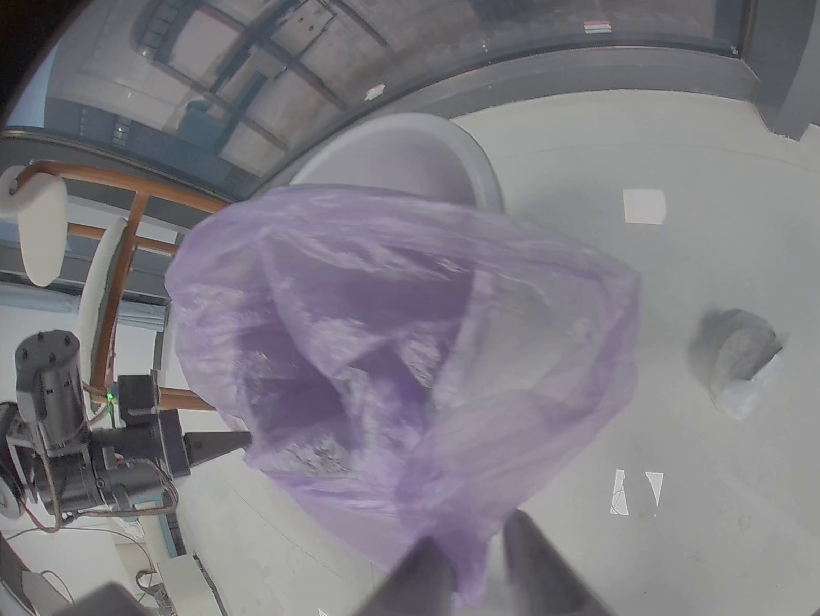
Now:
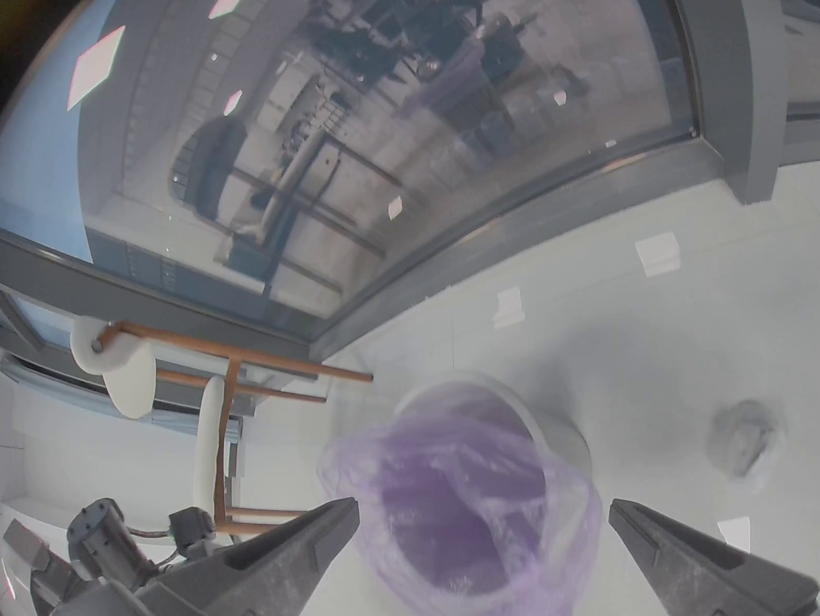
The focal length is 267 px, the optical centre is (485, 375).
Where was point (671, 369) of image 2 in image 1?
[662, 251]
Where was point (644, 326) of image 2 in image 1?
[638, 198]
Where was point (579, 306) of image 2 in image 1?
[563, 164]
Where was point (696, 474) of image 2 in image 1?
[672, 381]
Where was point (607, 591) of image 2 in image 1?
[537, 512]
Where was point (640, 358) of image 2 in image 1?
[627, 231]
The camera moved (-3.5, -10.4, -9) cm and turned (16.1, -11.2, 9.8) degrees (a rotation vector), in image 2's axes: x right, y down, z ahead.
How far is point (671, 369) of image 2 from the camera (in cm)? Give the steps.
Same point in image 1: (662, 251)
Lens distortion: too large to triangulate
Depth by eye ≈ 35.2 cm
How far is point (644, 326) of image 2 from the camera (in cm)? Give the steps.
Same point in image 1: (638, 198)
Lens distortion: too large to triangulate
Depth by eye ≈ 38.7 cm
